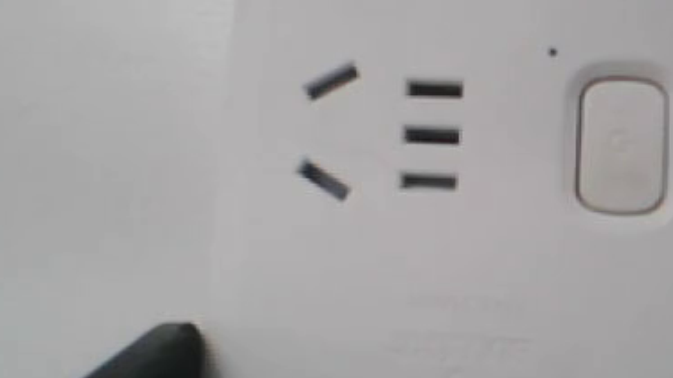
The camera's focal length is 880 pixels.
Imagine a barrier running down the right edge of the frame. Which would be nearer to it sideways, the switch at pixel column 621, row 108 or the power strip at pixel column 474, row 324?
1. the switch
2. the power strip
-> 1. the switch
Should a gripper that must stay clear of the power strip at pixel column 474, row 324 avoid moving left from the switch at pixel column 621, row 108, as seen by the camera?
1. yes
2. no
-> 1. yes
